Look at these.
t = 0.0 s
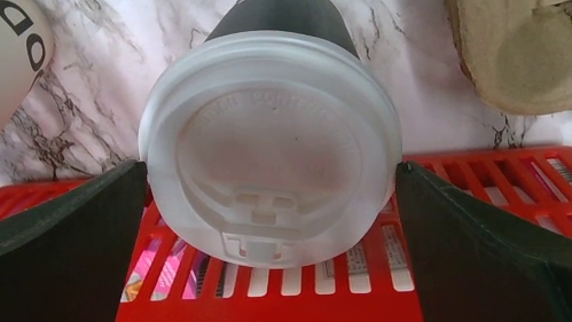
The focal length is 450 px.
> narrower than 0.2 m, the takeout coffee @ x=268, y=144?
Yes.
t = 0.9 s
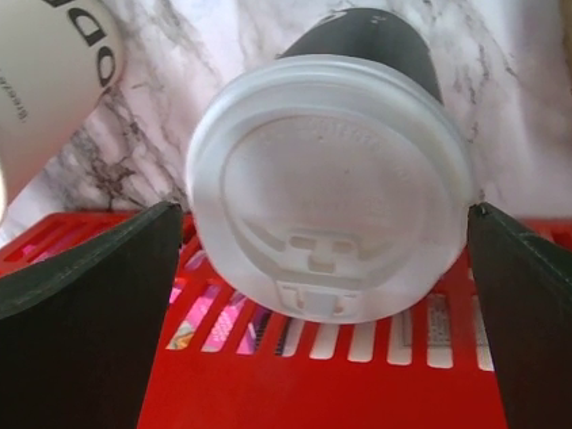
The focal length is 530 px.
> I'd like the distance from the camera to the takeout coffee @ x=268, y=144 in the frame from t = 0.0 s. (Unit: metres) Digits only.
0.147
